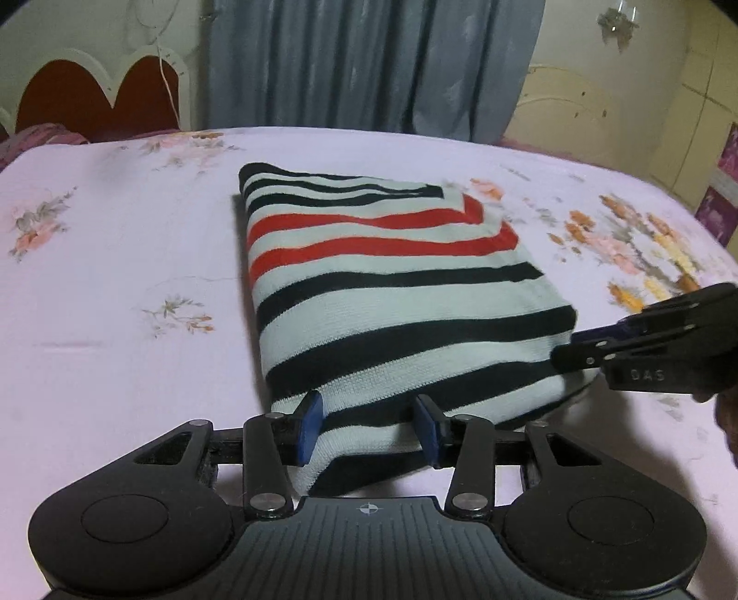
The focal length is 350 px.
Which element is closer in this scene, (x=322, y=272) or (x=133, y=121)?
(x=322, y=272)

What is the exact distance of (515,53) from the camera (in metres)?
1.218

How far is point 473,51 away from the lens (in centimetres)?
121.1

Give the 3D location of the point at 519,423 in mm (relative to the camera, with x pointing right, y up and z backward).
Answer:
(84, -58, -175)

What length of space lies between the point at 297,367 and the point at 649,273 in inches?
20.50

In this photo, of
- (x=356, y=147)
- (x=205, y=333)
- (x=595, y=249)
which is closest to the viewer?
(x=205, y=333)

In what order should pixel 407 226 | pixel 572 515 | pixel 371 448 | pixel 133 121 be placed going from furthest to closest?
1. pixel 133 121
2. pixel 407 226
3. pixel 371 448
4. pixel 572 515

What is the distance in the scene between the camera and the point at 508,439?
90 millimetres

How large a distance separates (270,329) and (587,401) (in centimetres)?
21.3

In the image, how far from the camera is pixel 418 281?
208 millimetres

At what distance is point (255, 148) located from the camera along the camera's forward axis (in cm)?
42.2

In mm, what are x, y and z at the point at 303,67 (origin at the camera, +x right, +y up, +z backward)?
(-284, 1093, -1186)

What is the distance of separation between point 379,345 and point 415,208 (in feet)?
0.528

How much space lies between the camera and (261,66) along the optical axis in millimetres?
1125

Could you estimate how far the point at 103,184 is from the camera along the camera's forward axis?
30.6 cm

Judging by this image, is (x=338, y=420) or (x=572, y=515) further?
(x=338, y=420)

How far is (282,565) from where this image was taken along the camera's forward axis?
4.4 cm

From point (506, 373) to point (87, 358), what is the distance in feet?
0.821

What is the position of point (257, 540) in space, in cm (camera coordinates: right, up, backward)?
(-2.0, -3.9, -5.0)

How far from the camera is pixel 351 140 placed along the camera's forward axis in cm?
49.7

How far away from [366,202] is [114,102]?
1590mm

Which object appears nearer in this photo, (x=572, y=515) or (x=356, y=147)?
(x=572, y=515)

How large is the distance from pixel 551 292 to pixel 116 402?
0.291m
